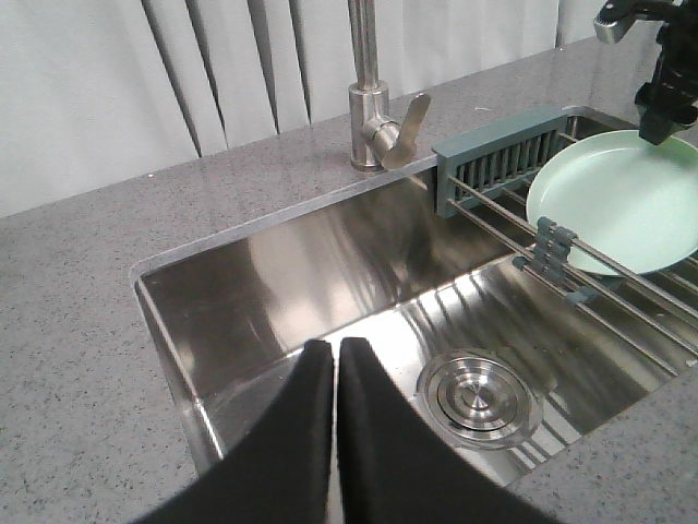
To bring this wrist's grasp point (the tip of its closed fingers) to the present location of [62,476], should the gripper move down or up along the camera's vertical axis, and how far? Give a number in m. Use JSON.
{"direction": "down", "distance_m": 0.121}

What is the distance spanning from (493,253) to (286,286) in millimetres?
289

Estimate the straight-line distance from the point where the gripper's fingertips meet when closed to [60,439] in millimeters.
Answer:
330

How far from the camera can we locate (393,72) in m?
0.758

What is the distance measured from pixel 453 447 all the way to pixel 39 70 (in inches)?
22.92

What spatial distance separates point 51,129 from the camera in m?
0.594

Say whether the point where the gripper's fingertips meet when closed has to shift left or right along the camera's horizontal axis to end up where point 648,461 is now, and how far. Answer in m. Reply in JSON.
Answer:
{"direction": "right", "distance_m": 0.180}

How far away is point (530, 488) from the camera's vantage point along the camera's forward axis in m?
0.308

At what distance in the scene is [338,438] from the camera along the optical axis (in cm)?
10.5

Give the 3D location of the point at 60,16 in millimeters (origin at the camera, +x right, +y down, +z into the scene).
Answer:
(-278, -227, 547)

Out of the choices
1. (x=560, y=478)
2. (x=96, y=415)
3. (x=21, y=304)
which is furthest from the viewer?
(x=21, y=304)

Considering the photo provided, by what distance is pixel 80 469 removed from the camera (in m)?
0.351

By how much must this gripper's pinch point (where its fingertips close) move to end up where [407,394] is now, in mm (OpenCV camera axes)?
(81, 145, 496)

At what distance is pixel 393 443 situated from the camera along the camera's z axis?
76mm

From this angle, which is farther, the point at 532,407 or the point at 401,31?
the point at 401,31

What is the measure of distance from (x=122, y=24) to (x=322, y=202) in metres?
0.282

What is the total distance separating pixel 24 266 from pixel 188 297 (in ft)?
0.522

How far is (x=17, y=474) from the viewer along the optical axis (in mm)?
352

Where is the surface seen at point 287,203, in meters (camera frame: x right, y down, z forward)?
(-0.053, -0.041, 0.584)

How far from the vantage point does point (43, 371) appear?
420 millimetres

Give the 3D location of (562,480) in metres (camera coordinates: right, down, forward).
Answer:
(0.129, 0.137, 0.309)

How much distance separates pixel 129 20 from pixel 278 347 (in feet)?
1.312

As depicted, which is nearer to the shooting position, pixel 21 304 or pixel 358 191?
pixel 21 304

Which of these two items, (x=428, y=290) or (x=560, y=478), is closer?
(x=560, y=478)

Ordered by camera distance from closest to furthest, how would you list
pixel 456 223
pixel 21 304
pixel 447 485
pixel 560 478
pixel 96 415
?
pixel 447 485, pixel 560 478, pixel 96 415, pixel 21 304, pixel 456 223

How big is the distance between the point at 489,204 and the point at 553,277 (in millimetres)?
107

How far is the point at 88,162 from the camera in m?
0.630
